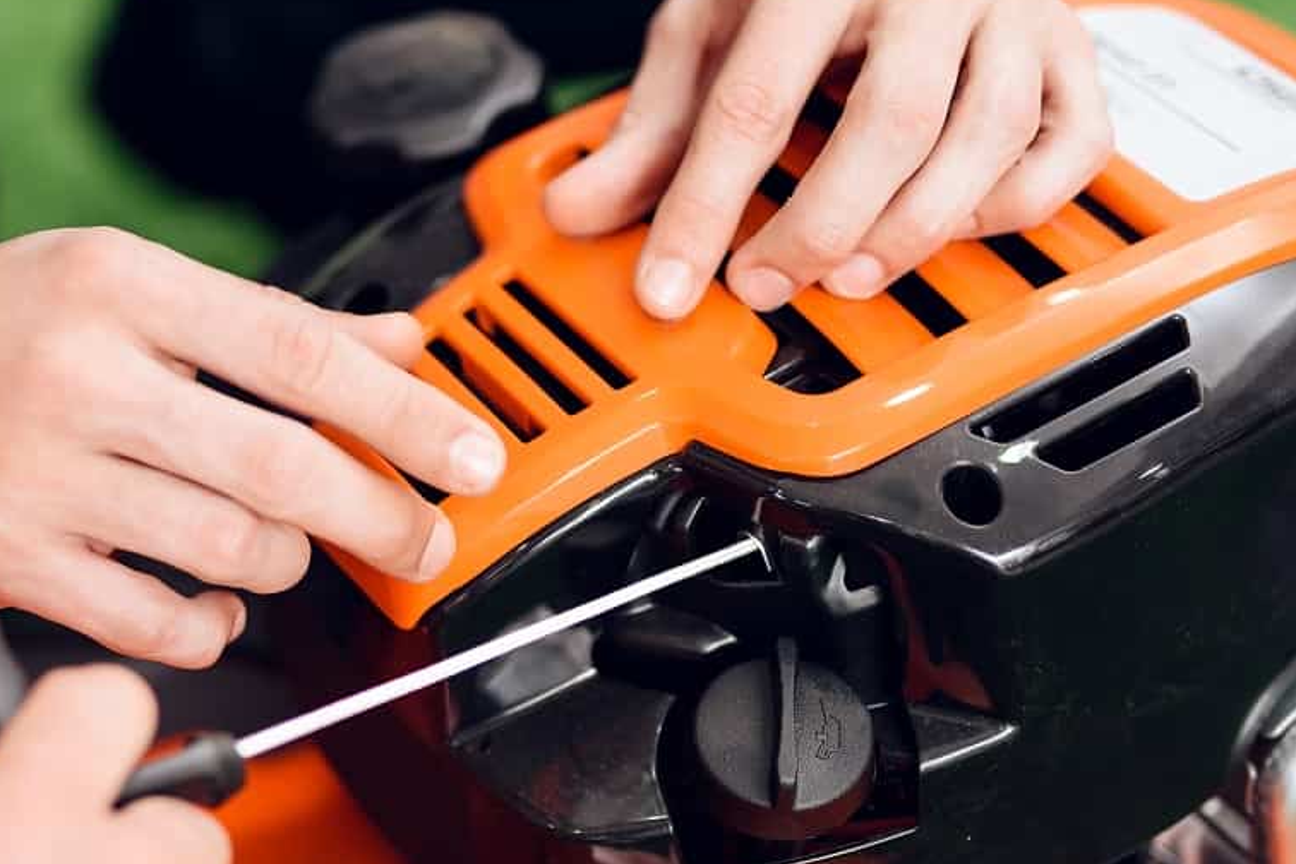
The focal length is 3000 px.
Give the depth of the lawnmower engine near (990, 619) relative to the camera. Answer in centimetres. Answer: 62.5 centimetres.
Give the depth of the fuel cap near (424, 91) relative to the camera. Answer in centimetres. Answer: 76.3 centimetres.
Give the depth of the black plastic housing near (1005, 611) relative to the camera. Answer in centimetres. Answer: 62.4 centimetres.
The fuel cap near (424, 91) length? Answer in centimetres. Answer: 6.0 centimetres.
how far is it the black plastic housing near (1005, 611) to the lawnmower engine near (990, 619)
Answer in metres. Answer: 0.004 metres.
